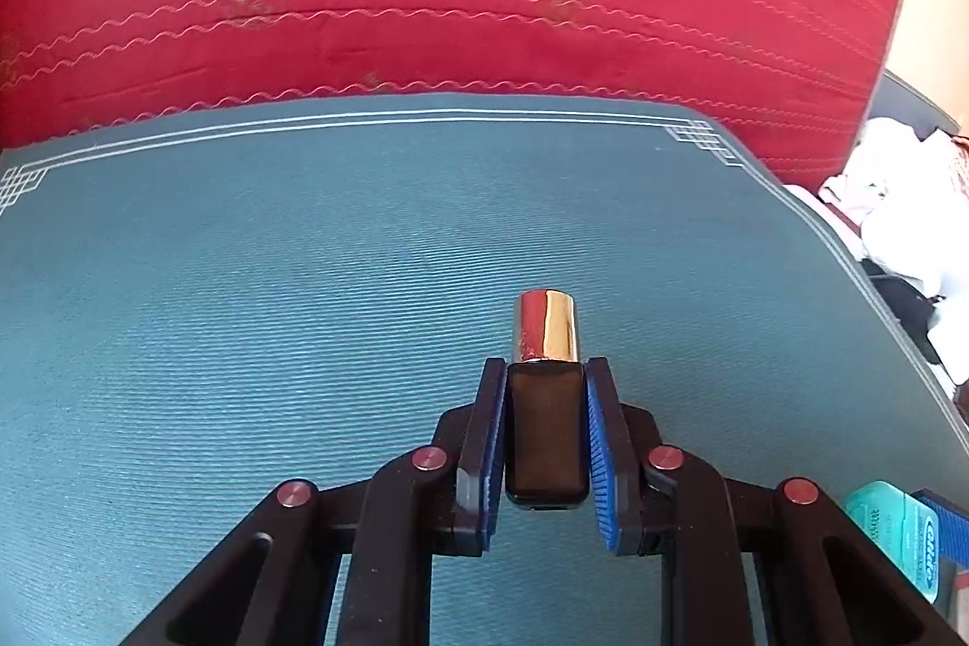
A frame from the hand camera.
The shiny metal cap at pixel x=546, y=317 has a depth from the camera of 12 cm.
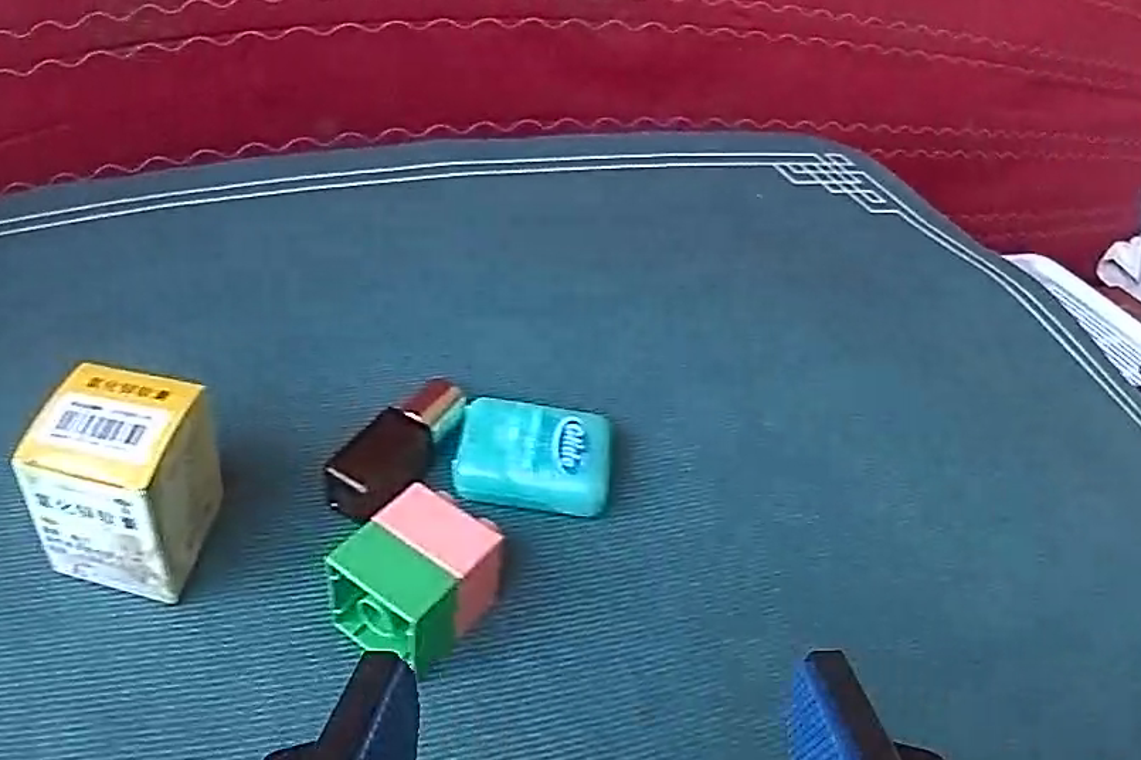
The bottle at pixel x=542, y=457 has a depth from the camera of 28 cm.
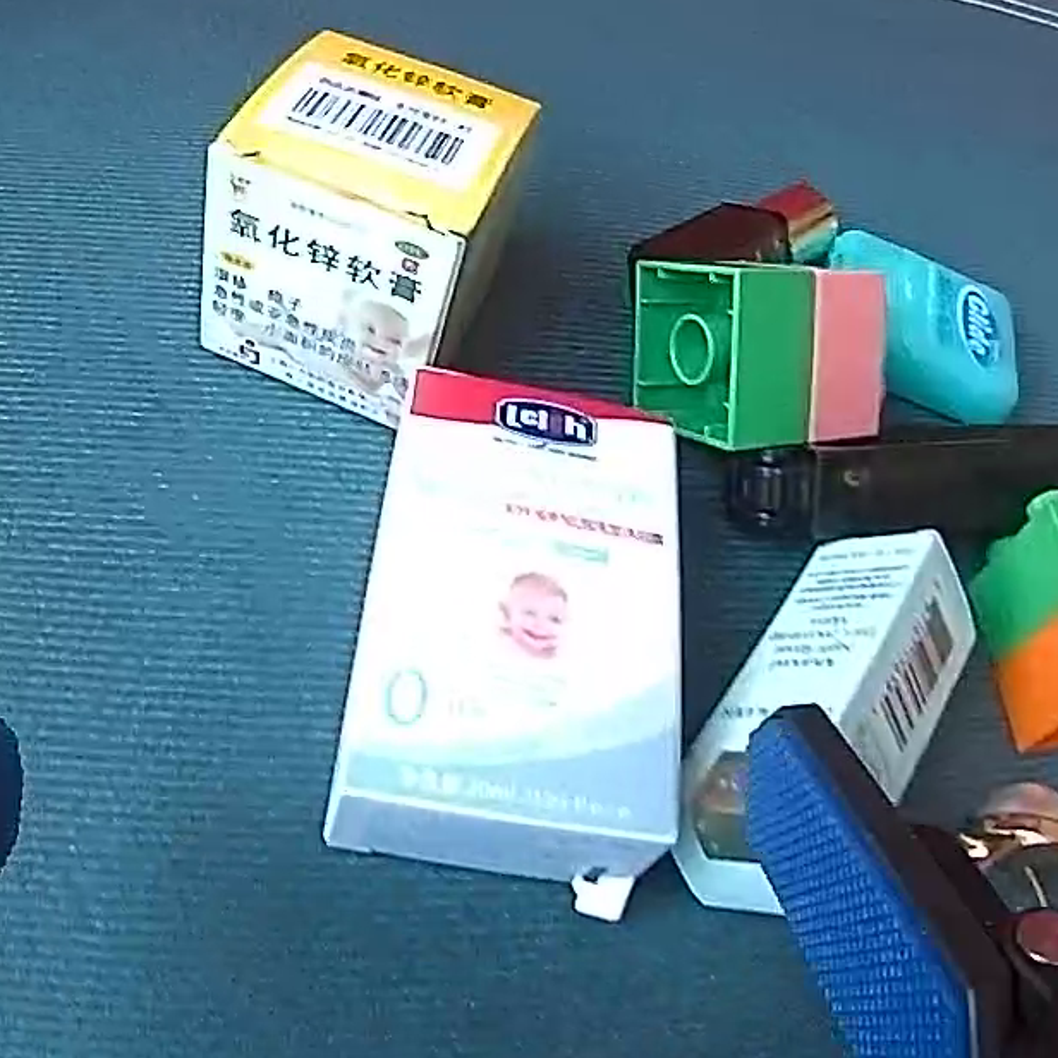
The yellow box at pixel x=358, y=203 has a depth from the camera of 16 cm.
